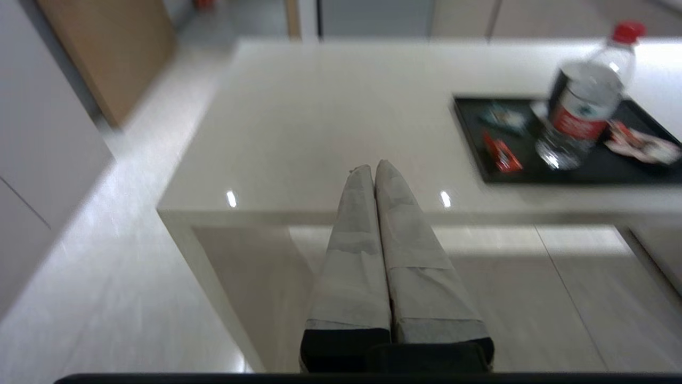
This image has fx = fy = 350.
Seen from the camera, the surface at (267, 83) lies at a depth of 74.9cm.
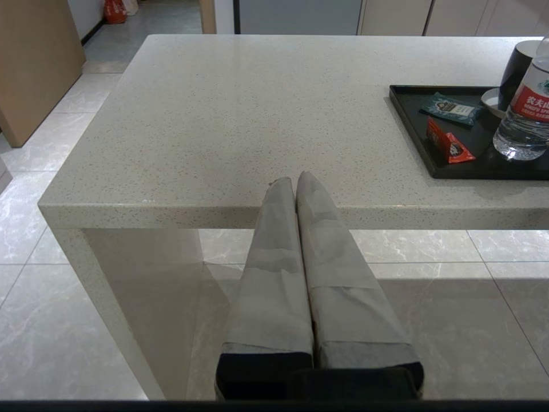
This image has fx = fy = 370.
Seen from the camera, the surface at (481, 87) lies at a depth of 66.5cm.
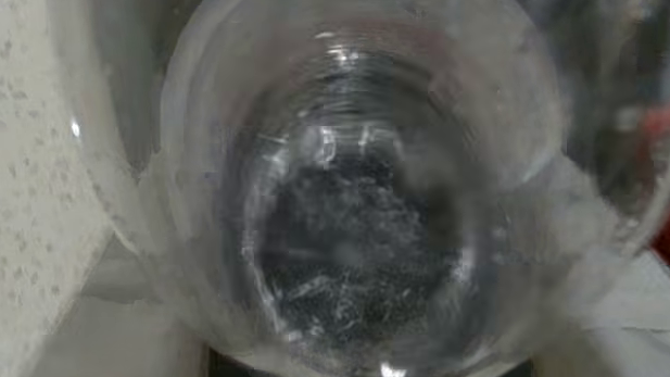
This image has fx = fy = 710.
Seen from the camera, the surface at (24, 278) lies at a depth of 20.8cm.
